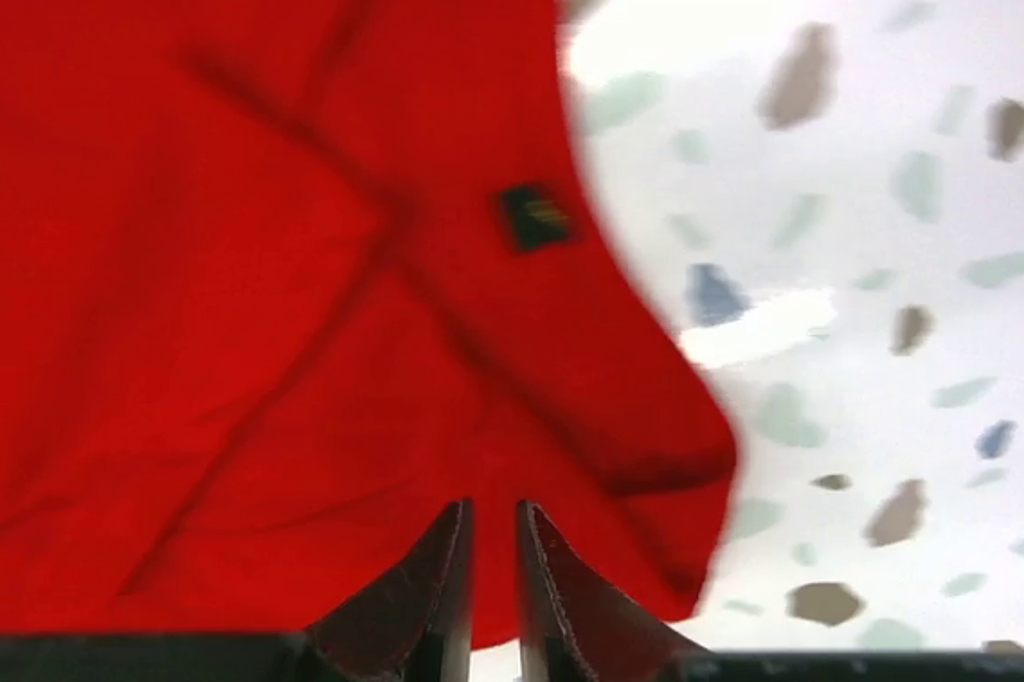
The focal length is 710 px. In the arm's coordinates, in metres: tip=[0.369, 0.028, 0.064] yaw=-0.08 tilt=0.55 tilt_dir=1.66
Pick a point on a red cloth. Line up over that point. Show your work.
Red cloth: at (179, 260)
Going straight down, the gripper lands at: (513, 440)
Offset right in the picture: about -0.088 m
Offset up in the picture: about 0.048 m
Picture right, in the arm's axes = (cos(yaw), sin(yaw)) = (cos(-0.08), sin(-0.08)) = (0.997, -0.080)
Picture up, in the arm's axes = (-sin(yaw), cos(yaw)) = (0.080, 0.997)
Move = offset right * picture right + offset up * picture up = -0.088 * (0.997, -0.080) + 0.048 * (0.080, 0.997) = (-0.084, 0.055) m
New position = tip + move = (0.369, 0.028) + (-0.084, 0.055) = (0.285, 0.083) m
Length of the move = sqrt((-0.084)^2 + 0.055^2) = 0.100 m
Lined up before the move (within 0.02 m)? 0.100 >= 0.02, so no
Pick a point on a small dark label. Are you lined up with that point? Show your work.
Small dark label: at (537, 215)
Going straight down, the gripper lands at: (513, 440)
Offset right in the picture: about 0.006 m
Offset up in the picture: about 0.060 m
Picture right, in the arm's axes = (cos(yaw), sin(yaw)) = (cos(-0.08), sin(-0.08)) = (0.997, -0.080)
Picture up, in the arm's axes = (-sin(yaw), cos(yaw)) = (0.080, 0.997)
Move = offset right * picture right + offset up * picture up = 0.006 * (0.997, -0.080) + 0.060 * (0.080, 0.997) = (0.011, 0.059) m
New position = tip + move = (0.369, 0.028) + (0.011, 0.059) = (0.380, 0.087) m
Length of the move = sqrt(0.011^2 + 0.059^2) = 0.060 m
Lined up (within 0.02 m)? 0.060 >= 0.02, so no
